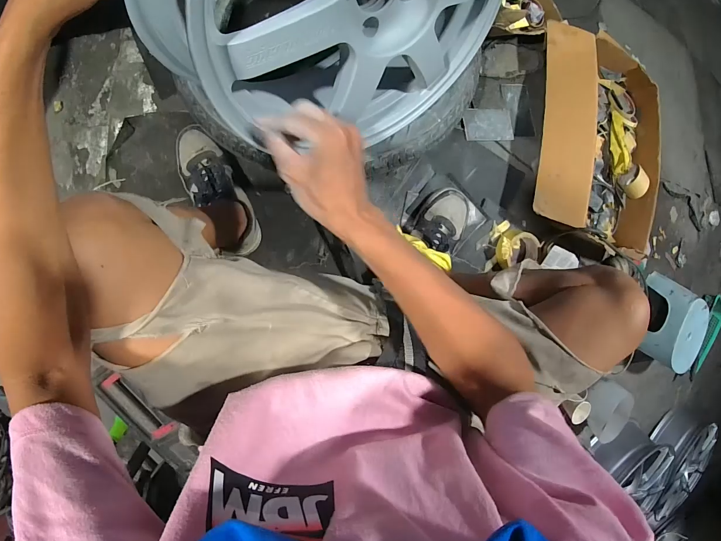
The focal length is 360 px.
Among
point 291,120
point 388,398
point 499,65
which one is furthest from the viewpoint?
point 499,65

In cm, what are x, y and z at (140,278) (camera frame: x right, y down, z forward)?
(-16.4, 0.3, 23.4)

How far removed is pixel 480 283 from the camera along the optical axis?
0.529 m

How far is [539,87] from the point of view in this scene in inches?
27.26

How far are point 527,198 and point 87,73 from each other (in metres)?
1.026

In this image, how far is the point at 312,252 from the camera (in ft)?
2.375

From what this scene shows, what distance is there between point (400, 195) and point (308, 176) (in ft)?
1.371

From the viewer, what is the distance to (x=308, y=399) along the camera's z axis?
0.303 meters

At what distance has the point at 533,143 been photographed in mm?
724

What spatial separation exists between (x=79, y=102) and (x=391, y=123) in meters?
0.666

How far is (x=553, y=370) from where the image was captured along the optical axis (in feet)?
1.245

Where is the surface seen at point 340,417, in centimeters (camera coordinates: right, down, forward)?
(-1.6, 13.7, 31.9)

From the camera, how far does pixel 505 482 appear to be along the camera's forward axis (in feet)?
0.719

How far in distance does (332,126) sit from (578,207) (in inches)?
22.59

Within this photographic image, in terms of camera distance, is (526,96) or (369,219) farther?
(526,96)

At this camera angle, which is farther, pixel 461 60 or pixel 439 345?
pixel 461 60

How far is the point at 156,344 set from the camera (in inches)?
9.84

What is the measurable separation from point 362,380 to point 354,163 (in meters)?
0.208

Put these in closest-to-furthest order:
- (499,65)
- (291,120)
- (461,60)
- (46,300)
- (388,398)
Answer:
(46,300)
(291,120)
(388,398)
(461,60)
(499,65)

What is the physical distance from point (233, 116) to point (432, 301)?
0.832ft

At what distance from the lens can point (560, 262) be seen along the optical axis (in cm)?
72.9

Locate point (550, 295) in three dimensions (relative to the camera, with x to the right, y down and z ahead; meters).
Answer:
(0.251, 0.026, 0.425)

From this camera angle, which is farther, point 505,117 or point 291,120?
point 505,117
